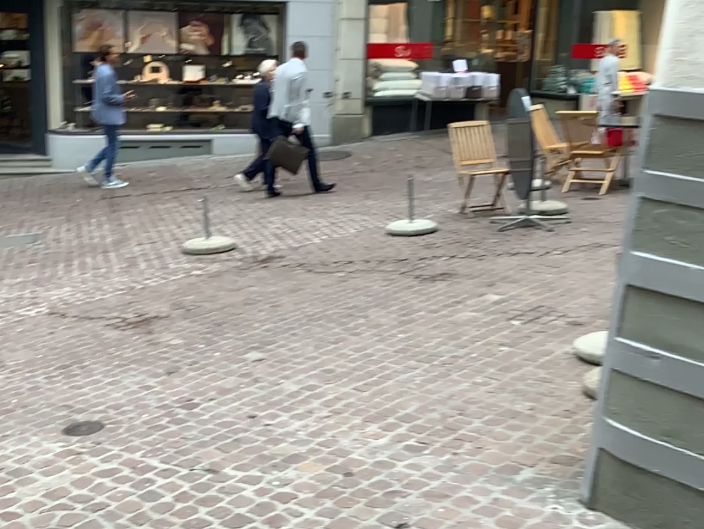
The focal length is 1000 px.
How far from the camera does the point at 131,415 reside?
4792 millimetres

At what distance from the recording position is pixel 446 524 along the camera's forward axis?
346 centimetres

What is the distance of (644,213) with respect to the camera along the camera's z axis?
10.4 feet

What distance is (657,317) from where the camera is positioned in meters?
3.14

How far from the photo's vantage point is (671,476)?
3.11 metres

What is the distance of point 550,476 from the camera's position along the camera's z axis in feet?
12.6

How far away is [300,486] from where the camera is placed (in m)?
3.85

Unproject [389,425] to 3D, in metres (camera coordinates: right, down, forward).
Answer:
(0.17, 0.71, 4.51)

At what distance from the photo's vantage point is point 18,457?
430 centimetres

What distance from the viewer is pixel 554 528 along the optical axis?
3379 millimetres
